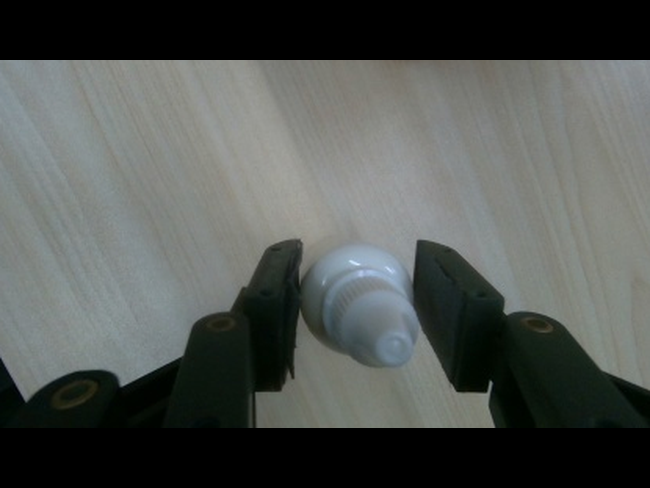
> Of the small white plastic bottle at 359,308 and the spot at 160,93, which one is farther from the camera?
The spot at 160,93.
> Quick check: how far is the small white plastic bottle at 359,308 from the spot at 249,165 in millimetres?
About 86mm.
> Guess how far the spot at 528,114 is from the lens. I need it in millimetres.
About 144mm.
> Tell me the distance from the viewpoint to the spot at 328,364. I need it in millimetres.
About 146mm.
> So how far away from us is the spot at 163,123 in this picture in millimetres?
About 132mm.
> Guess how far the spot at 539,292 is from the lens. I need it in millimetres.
About 152mm.
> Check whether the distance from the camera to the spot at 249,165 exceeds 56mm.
Yes.
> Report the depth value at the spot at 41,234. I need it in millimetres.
About 132mm.
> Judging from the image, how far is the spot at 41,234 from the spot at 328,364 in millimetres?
About 126mm.
